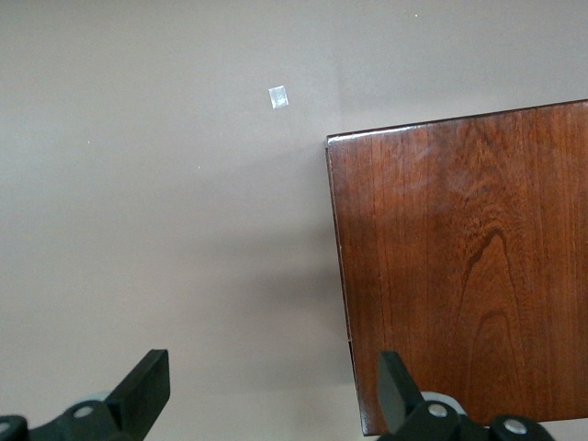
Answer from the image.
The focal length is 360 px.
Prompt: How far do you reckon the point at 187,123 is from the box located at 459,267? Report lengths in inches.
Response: About 17.0 in, straight-line.

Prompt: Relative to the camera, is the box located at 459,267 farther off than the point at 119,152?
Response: No.

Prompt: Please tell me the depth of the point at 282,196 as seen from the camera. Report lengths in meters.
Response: Looks like 0.564 m.

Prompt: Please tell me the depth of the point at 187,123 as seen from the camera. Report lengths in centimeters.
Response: Around 54.7 cm.

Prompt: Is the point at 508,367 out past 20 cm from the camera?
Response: Yes.

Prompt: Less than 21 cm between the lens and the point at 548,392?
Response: No.

